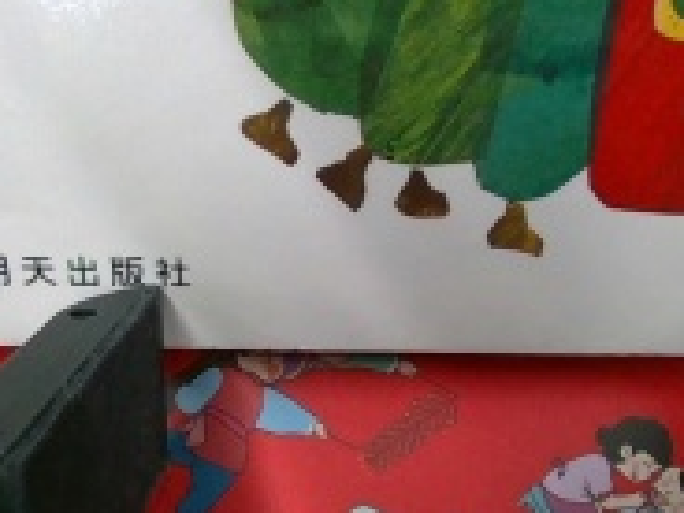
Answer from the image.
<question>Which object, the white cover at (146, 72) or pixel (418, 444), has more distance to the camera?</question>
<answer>Pixel (418, 444) is the farther one.</answer>
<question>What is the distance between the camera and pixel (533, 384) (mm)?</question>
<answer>I'd say 105 millimetres.</answer>
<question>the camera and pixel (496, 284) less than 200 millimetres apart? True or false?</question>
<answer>True</answer>
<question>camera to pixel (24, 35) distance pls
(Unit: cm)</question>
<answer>Looks like 7.8 centimetres.</answer>
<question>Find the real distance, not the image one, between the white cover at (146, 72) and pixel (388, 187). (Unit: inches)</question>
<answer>It comes to 1.0 inches.</answer>
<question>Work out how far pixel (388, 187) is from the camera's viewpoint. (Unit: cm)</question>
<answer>Roughly 8.3 centimetres from the viewpoint.</answer>
